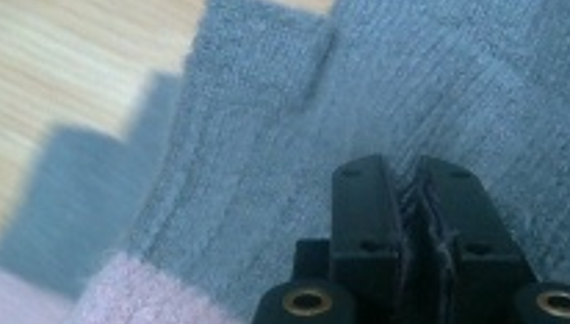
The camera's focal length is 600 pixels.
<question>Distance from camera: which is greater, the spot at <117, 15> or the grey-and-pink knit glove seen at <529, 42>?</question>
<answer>spot at <117, 15></answer>
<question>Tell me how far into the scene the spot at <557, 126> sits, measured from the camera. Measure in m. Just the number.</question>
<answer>0.107</answer>
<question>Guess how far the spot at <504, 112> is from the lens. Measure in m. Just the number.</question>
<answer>0.115</answer>
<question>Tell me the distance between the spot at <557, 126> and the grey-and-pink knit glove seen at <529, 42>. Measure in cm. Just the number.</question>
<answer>2.1</answer>
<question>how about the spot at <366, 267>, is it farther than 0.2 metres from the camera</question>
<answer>No</answer>
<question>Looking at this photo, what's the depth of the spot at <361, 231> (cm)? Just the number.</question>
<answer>8.1</answer>
